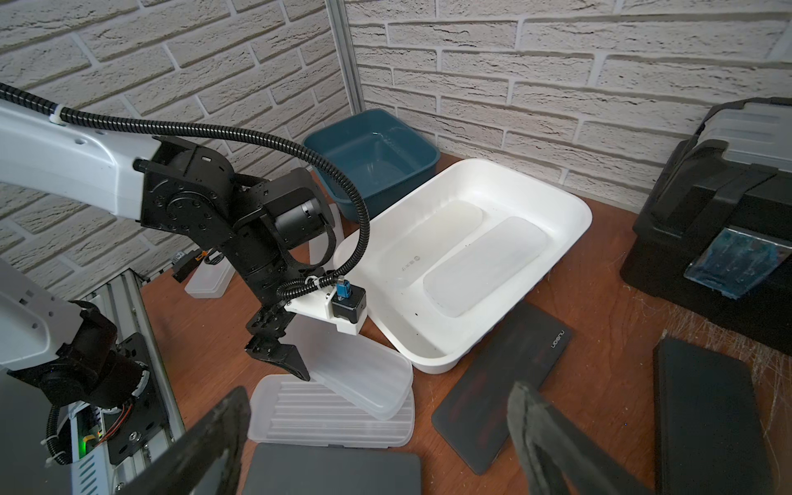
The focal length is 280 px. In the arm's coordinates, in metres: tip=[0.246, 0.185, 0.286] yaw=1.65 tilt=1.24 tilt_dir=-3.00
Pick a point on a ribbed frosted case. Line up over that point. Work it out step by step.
Ribbed frosted case: at (326, 416)
Where the gripper would land: (426, 489)
Offset right in the picture ~ -0.116 m
Offset up in the picture ~ 0.066 m
Picture right, in the arm's axes = (cos(yaw), sin(yaw)) = (cos(1.65), sin(1.65)) = (-0.079, 0.997)
Picture up, in the arm's axes = (-sin(yaw), cos(yaw)) = (-0.997, -0.079)
Move = offset right * picture right + offset up * picture up = -0.116 * (-0.079, 0.997) + 0.066 * (-0.997, -0.079) = (-0.057, -0.121) m
Goal = tip + move = (0.246, 0.185) + (-0.057, -0.121) = (0.189, 0.064) m
Distance to move = sqrt((-0.057)**2 + (-0.121)**2) = 0.134 m
Lined up before the move (within 0.02 m)? 0.134 >= 0.02, so no
